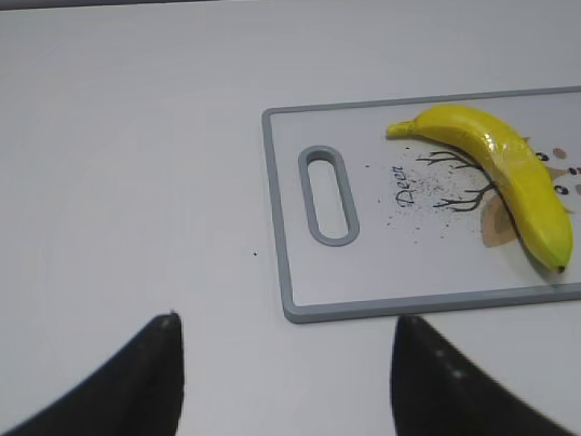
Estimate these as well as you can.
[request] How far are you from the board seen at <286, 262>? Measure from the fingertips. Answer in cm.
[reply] 28.4 centimetres.
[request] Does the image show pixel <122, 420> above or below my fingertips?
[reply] Below.
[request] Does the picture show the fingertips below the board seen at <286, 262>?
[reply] Yes.
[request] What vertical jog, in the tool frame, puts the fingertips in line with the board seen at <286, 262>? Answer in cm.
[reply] 10.4 centimetres down.
